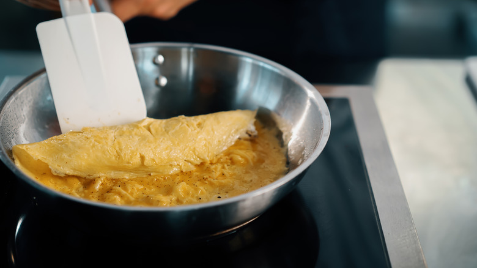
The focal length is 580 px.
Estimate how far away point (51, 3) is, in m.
0.544
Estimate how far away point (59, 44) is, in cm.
48.2
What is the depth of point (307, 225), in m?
0.426
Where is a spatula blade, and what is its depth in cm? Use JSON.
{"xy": [90, 71], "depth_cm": 48.9}
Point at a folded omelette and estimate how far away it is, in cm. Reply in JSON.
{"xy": [159, 160], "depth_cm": 46.7}
